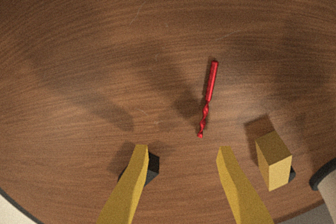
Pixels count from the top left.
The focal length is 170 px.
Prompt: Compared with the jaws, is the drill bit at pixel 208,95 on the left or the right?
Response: Right.

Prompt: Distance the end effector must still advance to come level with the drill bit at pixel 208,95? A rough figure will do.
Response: 0.02 metres.

